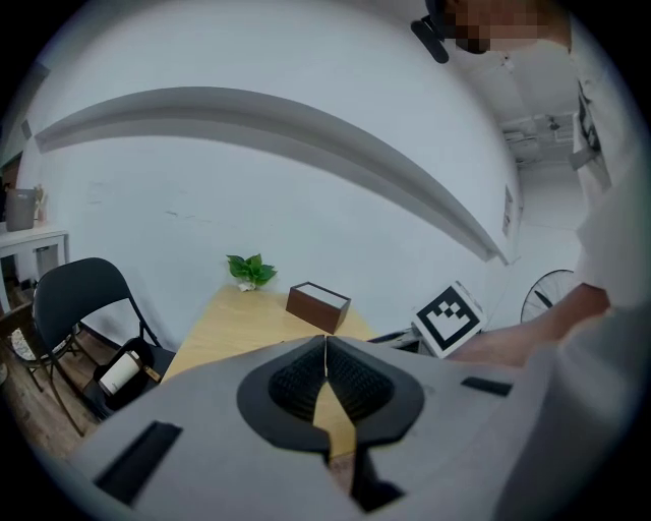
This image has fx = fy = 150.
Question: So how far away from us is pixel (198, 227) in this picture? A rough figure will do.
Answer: Pixel (198, 227) sits about 546 mm away.

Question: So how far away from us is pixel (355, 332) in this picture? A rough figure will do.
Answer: Pixel (355, 332) sits about 540 mm away.

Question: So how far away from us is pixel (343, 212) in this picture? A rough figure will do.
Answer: Pixel (343, 212) sits about 714 mm away.

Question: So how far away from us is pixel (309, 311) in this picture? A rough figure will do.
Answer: Pixel (309, 311) sits about 522 mm away.

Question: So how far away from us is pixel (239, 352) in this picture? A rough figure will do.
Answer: Pixel (239, 352) sits about 312 mm away.

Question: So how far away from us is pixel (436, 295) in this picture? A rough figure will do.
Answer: Pixel (436, 295) sits about 150 mm away.

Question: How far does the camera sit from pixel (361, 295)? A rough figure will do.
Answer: Somewhere near 851 mm.

